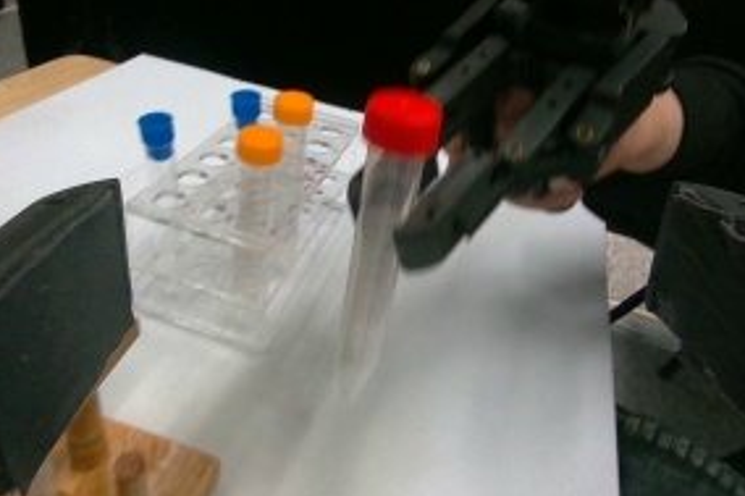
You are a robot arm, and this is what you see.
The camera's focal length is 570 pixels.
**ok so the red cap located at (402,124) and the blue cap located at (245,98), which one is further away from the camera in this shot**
the blue cap

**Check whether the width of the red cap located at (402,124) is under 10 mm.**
no

